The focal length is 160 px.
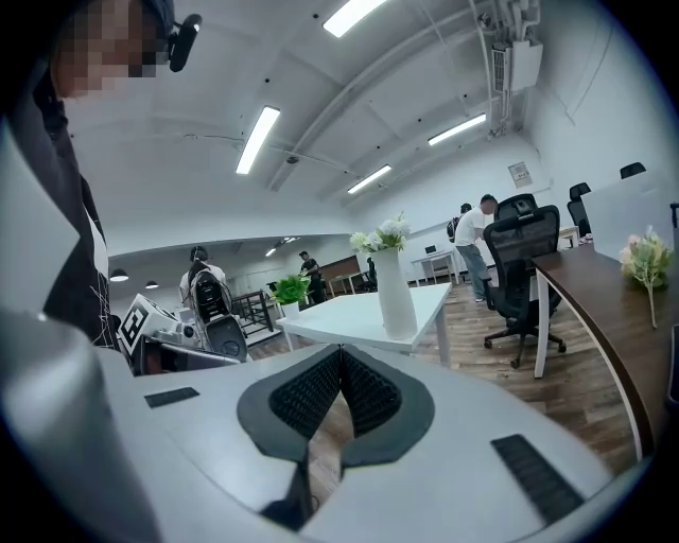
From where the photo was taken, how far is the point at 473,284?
6.307ft

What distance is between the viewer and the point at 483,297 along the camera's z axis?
1822 mm

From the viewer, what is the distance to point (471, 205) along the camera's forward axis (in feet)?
10.209

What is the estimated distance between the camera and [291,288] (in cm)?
89.1

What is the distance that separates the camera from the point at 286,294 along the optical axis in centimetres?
89.1

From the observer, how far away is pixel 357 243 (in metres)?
0.440
